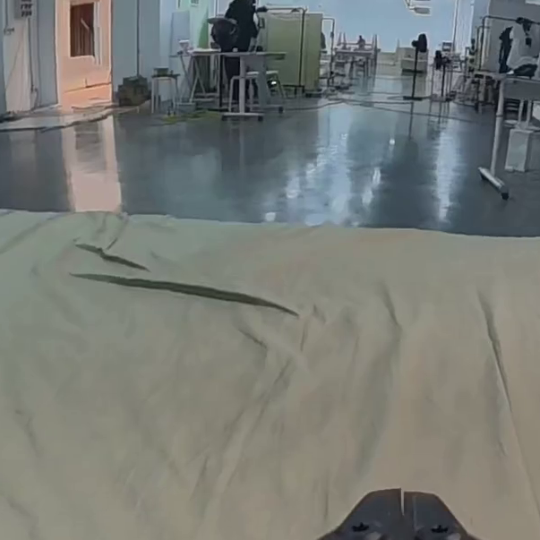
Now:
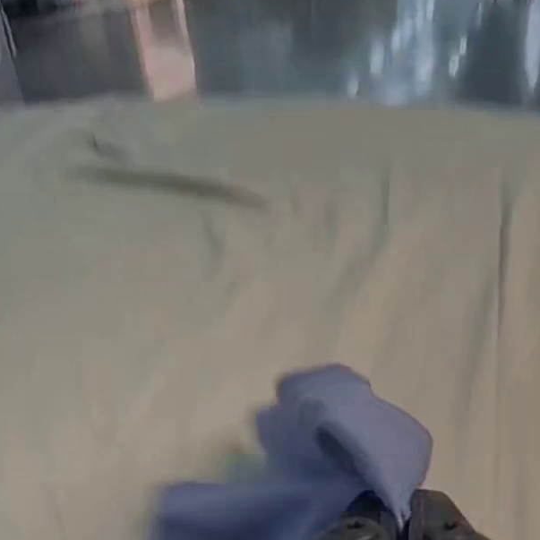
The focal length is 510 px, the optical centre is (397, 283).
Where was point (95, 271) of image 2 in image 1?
[143, 362]
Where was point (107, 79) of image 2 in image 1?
[34, 196]
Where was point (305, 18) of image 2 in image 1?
[232, 148]
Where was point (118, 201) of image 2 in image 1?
[144, 304]
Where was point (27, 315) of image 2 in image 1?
[81, 398]
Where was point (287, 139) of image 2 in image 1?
[287, 257]
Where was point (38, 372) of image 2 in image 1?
[111, 446]
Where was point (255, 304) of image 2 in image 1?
[307, 387]
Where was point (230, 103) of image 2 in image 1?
[221, 224]
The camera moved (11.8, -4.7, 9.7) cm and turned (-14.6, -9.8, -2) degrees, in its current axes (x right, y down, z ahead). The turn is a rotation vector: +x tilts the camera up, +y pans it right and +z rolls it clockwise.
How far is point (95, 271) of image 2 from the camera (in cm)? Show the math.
In image 1: (143, 362)
Lens distortion: too large to triangulate
Depth by eye ~ 45.9 cm
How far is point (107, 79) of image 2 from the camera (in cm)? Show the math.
In image 1: (34, 196)
Lens distortion: too large to triangulate
Depth by eye ~ 278.2 cm
